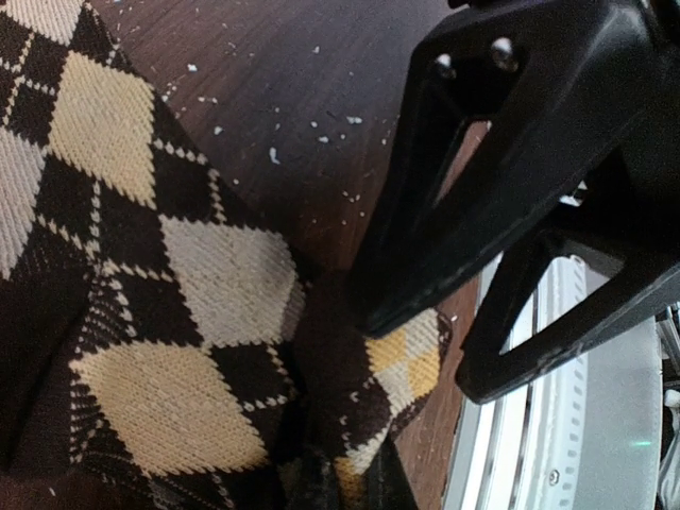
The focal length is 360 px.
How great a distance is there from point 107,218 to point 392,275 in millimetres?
66

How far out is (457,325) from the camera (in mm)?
148

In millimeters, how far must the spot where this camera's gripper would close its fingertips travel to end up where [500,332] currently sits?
55

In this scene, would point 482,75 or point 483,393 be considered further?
point 483,393

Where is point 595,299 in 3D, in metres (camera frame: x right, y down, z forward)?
(0.061, 0.008, 0.075)

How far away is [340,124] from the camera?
0.456ft

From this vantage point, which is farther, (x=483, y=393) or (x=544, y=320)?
(x=544, y=320)

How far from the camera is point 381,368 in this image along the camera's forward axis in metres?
0.085

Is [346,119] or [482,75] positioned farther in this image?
[346,119]

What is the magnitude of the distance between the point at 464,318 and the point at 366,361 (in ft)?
0.273

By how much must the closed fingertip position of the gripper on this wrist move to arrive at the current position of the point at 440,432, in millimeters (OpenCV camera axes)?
(35, 14, 34)

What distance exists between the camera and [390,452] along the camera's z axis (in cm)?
7.5

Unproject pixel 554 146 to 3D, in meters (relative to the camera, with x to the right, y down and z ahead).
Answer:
(0.031, -0.018, 0.047)

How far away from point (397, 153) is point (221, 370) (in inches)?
2.63

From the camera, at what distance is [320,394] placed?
81 mm

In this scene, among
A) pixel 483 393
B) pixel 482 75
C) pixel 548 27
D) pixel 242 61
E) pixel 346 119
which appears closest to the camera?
pixel 548 27

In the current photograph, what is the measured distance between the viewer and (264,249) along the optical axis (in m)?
0.095

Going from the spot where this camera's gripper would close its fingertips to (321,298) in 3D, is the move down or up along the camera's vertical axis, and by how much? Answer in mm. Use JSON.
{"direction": "up", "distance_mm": 44}

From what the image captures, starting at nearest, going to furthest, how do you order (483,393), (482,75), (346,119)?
(482,75), (483,393), (346,119)

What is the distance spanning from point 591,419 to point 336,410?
23.9 centimetres

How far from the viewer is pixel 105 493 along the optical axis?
62 millimetres

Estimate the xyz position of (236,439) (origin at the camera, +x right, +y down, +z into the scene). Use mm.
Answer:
(-27, 42, 76)

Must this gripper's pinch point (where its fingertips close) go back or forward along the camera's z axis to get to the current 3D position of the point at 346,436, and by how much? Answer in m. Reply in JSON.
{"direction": "back", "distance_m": 0.020}

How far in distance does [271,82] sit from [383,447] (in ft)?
0.426

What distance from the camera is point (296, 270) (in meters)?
0.100

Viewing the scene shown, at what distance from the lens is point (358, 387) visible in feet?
0.263

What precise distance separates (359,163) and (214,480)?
0.120 m
